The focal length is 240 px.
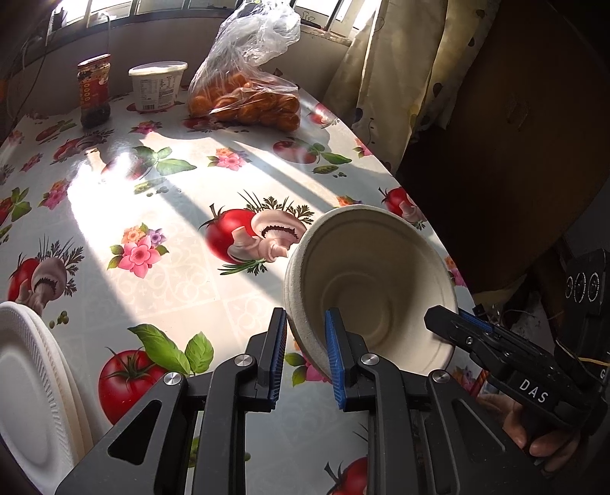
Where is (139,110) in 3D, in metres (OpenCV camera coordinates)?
(-0.312, -0.276, 0.297)

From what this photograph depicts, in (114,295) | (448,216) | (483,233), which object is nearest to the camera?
(114,295)

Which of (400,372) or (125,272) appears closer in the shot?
(400,372)

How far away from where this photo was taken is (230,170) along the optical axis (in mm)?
265

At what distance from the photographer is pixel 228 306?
17.2cm

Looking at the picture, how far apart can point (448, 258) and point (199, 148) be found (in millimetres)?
385

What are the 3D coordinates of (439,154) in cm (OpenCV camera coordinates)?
(57.1, -42.2, 79.6)

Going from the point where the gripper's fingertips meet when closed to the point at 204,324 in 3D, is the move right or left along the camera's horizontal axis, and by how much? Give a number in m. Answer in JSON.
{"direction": "left", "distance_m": 0.073}

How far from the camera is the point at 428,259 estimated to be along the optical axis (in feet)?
0.55

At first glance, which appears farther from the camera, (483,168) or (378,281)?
(483,168)

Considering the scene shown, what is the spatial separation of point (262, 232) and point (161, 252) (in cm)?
9.7

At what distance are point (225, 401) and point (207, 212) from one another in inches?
7.66

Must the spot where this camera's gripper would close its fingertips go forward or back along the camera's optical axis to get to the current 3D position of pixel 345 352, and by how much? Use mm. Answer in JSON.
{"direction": "back", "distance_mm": 47}

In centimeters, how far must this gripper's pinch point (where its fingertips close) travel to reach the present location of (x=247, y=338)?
5.9

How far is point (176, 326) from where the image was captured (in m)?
0.15

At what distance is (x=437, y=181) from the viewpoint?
0.84 metres

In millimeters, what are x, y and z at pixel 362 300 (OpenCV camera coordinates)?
(47, 36, 182)

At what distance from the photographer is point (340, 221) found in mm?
157

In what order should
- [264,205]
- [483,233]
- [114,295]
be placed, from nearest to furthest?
[114,295] → [264,205] → [483,233]

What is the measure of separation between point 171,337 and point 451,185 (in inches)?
40.51

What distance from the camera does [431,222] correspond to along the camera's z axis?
92.7 cm

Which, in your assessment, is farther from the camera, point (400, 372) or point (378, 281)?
point (378, 281)

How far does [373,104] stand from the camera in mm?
460

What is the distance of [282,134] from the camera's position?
0.36 m

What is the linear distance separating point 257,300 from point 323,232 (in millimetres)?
78

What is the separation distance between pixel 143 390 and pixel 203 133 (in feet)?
1.12

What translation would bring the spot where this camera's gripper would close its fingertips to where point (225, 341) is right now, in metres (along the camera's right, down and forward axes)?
(-0.056, 0.028, 0.025)
